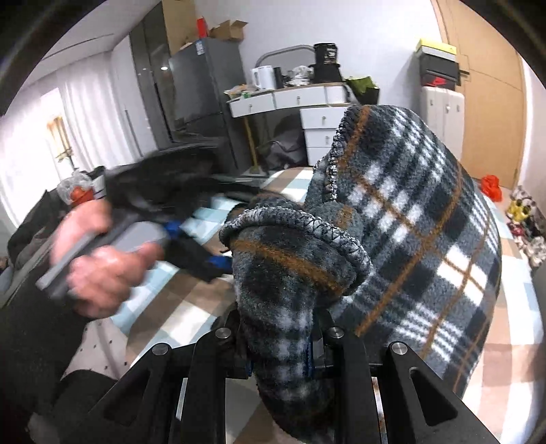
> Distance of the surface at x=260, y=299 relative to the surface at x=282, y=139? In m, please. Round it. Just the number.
1.75
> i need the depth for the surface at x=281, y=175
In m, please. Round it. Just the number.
0.60
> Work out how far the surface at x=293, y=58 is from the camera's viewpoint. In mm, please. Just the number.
1301
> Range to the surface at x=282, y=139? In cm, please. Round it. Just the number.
162
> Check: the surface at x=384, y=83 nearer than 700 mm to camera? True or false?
False.
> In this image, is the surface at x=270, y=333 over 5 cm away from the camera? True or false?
True.
